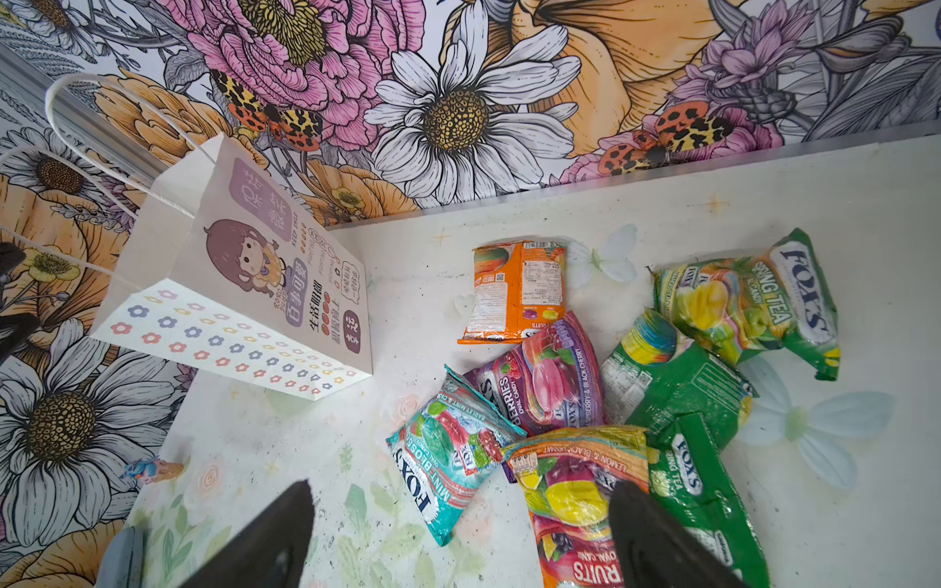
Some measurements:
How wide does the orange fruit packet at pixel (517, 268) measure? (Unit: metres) 0.112 m
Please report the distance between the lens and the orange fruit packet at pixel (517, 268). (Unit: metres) 0.430 m
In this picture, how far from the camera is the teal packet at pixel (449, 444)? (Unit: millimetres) 357 mm
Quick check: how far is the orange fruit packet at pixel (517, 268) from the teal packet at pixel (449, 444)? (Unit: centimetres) 21.8 cm
